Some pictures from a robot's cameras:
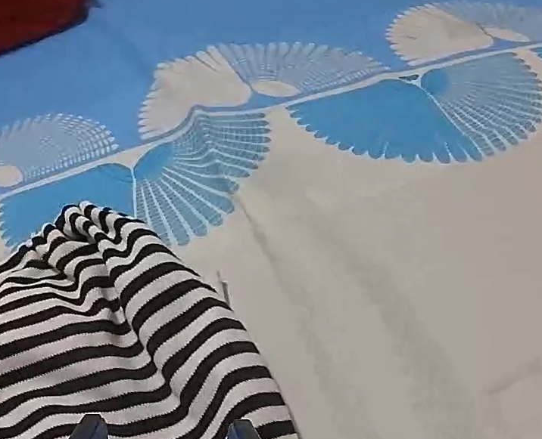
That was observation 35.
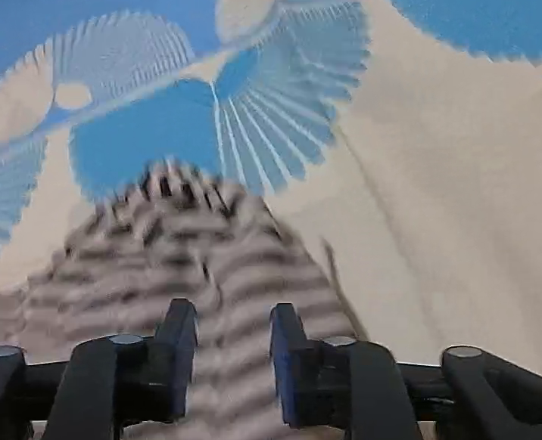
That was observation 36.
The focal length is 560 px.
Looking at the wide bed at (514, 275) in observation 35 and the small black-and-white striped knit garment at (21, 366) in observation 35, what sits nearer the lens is the small black-and-white striped knit garment.
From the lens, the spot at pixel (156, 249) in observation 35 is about 32 centimeters away.
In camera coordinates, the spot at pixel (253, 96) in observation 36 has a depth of 41 centimeters.
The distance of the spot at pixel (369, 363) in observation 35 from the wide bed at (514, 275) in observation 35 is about 12 centimeters.
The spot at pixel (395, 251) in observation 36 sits 30 centimeters from the camera.
